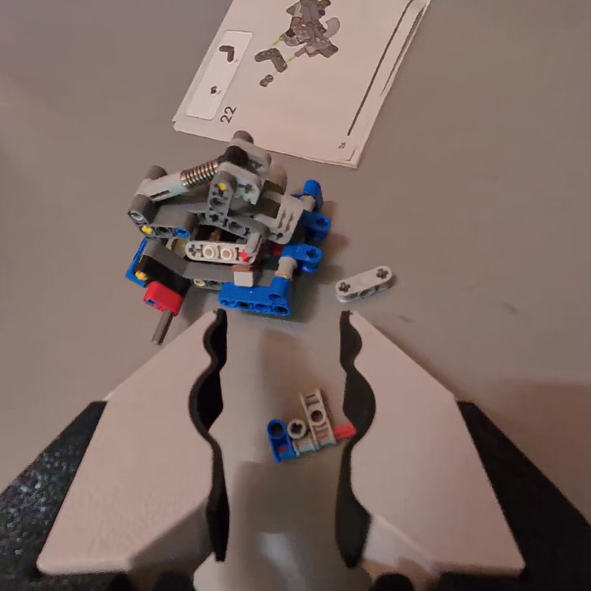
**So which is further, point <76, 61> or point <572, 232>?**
That's point <76, 61>.

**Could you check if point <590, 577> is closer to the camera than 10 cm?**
yes

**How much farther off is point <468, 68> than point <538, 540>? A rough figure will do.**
Approximately 16 cm.

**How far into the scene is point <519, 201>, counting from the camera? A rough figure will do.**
It's about 19 cm away.

